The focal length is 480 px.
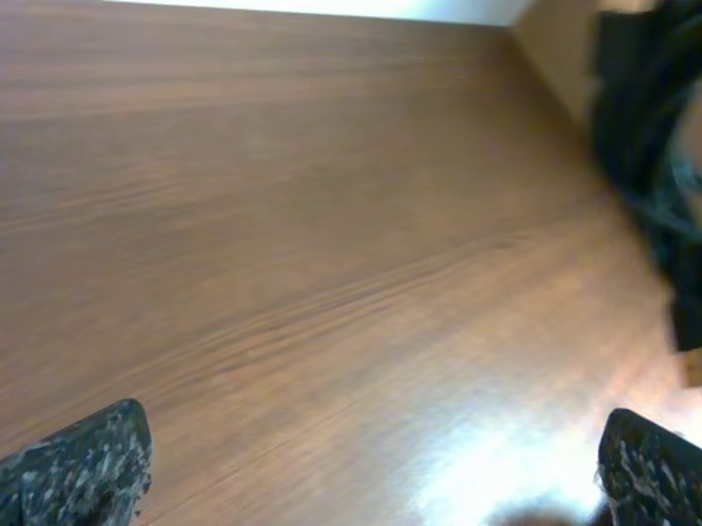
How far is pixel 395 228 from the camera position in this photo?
553 millimetres

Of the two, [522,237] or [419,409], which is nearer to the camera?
[419,409]

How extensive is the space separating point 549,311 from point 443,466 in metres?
0.277

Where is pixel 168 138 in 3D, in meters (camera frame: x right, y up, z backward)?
(-0.175, 0.121, -0.472)

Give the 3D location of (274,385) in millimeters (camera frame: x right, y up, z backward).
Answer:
(-64, -103, -406)

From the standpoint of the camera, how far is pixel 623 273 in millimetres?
745

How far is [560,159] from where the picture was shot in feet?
2.680

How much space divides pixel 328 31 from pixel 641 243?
2.112 feet

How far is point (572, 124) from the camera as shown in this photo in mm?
905

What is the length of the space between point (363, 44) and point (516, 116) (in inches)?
11.97

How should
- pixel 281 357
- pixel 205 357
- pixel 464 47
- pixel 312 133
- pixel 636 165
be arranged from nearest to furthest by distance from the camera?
pixel 636 165
pixel 205 357
pixel 281 357
pixel 312 133
pixel 464 47

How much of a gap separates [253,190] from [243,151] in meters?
0.048

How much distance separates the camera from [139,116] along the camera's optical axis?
468 millimetres

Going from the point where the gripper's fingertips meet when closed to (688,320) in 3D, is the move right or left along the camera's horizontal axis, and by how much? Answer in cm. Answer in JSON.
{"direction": "right", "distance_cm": 11.7}

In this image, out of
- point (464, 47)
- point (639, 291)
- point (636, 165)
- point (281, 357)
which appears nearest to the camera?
point (636, 165)

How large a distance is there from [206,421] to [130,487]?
29.7 cm

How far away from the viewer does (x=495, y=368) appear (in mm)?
524

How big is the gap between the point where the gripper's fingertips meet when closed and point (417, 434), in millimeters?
376

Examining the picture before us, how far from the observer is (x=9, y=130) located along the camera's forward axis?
1.332ft

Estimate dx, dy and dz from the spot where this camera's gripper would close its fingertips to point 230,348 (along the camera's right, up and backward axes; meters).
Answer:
(-0.106, -0.038, -0.309)

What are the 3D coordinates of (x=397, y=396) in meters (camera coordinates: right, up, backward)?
(0.045, -0.128, -0.452)

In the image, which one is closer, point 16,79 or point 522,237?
point 16,79

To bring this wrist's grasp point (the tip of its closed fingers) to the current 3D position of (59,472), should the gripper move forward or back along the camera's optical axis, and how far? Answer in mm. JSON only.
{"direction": "back", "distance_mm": 24}

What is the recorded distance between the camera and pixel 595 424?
55.6 cm

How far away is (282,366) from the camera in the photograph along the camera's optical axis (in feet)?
1.367

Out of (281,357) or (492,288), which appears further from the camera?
(492,288)

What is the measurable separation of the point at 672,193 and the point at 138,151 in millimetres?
430
